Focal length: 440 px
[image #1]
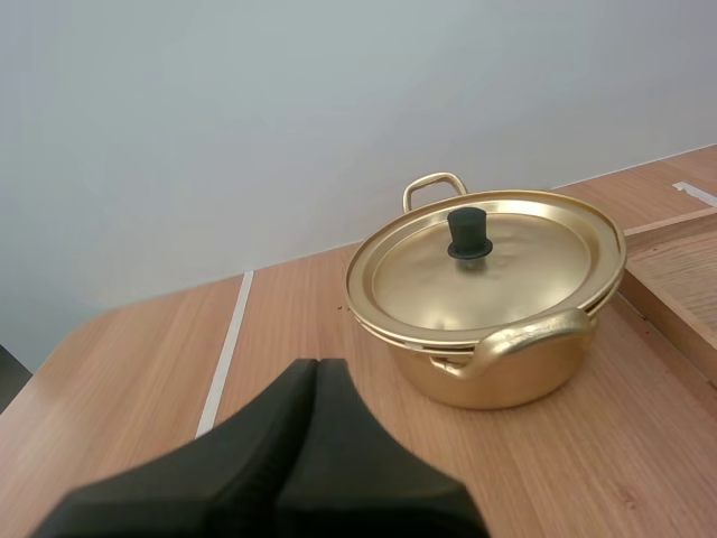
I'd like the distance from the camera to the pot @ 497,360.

about 19.1 centimetres

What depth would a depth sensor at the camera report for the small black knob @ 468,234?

about 25.9 centimetres

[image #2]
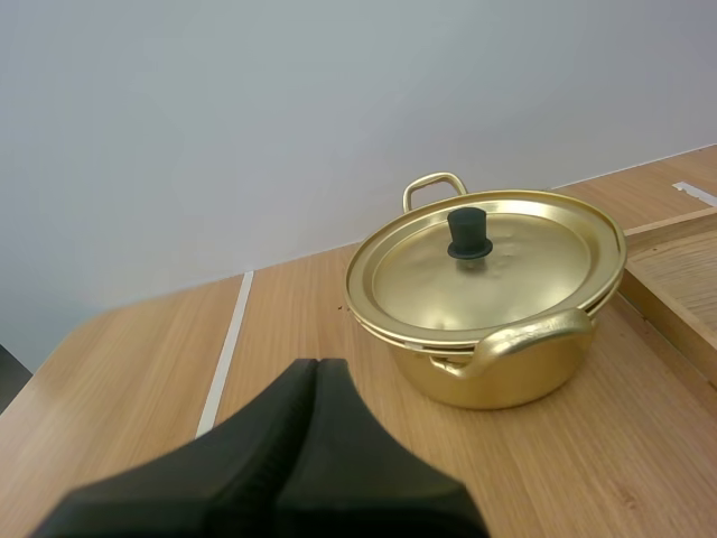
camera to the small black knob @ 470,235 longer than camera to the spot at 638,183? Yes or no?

no

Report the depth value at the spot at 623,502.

about 20.0 centimetres

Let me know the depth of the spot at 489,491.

about 22.1 centimetres

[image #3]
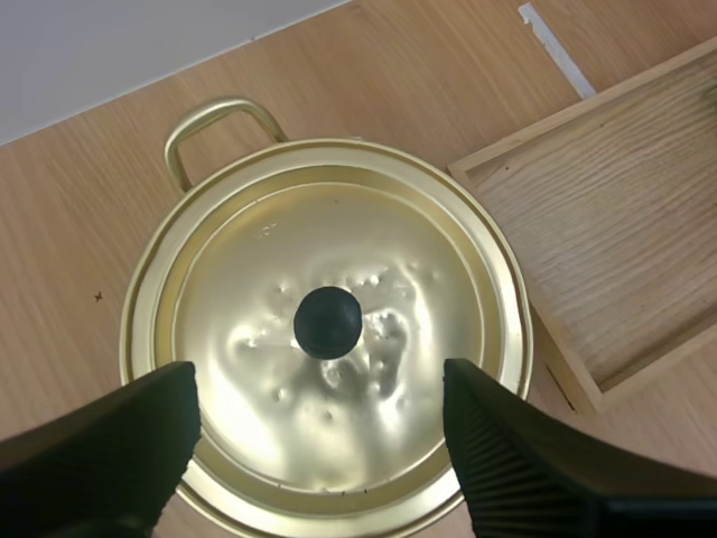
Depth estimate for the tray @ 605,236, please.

about 26.9 centimetres

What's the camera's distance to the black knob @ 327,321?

about 15.6 centimetres

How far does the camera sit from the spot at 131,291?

about 17.9 centimetres

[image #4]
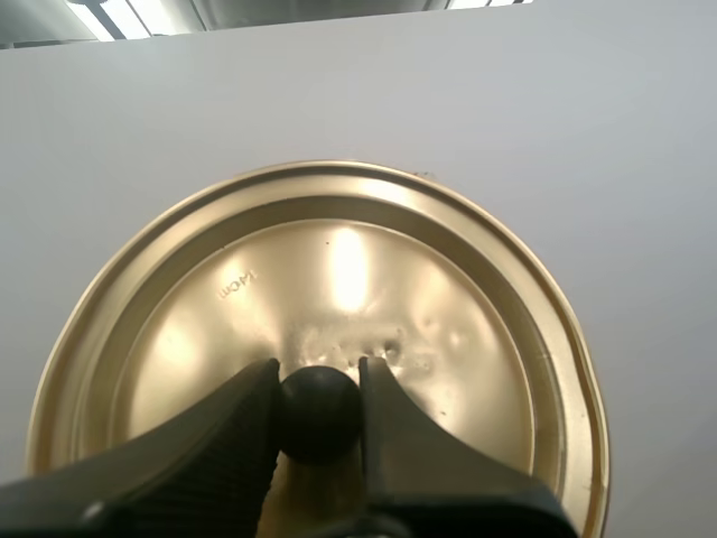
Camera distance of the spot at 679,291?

about 42.1 centimetres

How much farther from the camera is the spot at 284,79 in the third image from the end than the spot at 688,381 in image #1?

15.3 centimetres

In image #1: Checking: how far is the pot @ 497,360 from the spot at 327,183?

about 30.9 centimetres

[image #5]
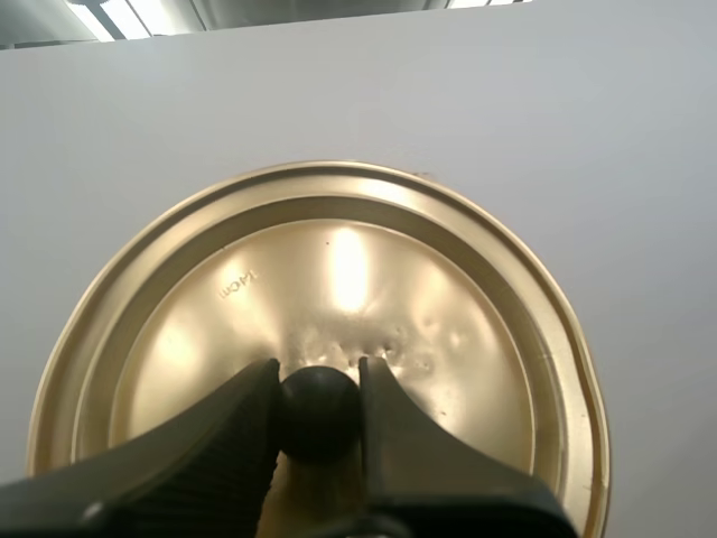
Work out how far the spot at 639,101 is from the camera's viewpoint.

about 44.6 centimetres

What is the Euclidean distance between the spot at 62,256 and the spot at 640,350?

about 54.9 centimetres

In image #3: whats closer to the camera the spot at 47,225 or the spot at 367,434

the spot at 367,434

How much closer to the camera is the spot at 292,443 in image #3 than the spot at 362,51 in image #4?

26.2 centimetres

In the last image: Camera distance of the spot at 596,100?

about 44.3 centimetres

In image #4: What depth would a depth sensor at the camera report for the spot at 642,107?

about 44.6 centimetres

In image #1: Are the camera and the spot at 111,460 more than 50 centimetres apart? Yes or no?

no

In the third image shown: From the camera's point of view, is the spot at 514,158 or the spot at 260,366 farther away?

the spot at 514,158

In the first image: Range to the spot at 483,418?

about 25.8 centimetres

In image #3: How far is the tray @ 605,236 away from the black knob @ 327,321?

about 20.1 centimetres

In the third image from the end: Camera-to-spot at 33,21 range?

about 28.8 centimetres

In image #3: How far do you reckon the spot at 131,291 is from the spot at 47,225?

about 12.9 centimetres

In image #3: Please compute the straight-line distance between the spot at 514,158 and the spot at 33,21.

about 33.0 centimetres

